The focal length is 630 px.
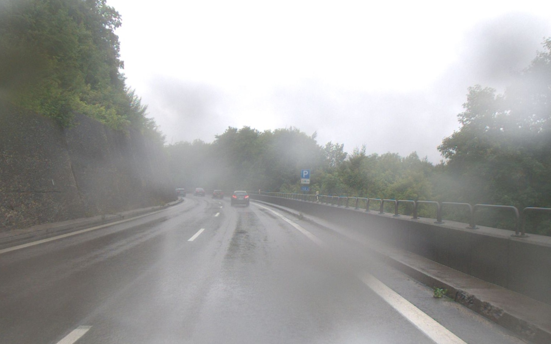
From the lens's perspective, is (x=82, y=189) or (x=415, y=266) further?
(x=82, y=189)

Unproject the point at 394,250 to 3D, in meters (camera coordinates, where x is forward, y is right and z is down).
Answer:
(14.43, 2.76, 1.74)

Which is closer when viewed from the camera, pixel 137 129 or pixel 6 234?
pixel 6 234

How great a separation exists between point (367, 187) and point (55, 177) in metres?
30.8

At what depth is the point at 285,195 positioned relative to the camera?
42.6 metres

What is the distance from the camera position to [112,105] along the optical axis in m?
49.0

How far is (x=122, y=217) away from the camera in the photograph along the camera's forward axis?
105 ft

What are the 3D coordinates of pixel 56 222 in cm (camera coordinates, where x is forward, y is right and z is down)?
(2373, -830, 183)

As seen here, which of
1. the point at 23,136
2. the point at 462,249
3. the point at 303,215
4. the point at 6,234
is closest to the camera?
the point at 462,249

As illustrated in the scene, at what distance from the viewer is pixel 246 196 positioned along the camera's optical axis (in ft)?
197

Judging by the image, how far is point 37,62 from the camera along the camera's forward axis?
3301 cm

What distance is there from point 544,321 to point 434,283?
10.8 ft

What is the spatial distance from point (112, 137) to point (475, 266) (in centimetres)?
3302

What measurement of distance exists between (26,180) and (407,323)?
1739 cm

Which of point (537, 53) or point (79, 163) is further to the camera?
point (537, 53)

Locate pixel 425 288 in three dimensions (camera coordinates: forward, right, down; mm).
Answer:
(9914, 2390, 1761)

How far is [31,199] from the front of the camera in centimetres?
2143

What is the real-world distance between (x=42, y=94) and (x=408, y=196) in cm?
5407

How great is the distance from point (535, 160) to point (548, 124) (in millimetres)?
1913

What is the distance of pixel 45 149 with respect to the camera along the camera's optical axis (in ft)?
81.5

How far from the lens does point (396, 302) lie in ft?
28.4

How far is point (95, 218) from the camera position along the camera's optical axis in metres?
28.0

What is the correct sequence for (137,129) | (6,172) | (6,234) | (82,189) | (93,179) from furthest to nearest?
(137,129) → (93,179) → (82,189) → (6,172) → (6,234)
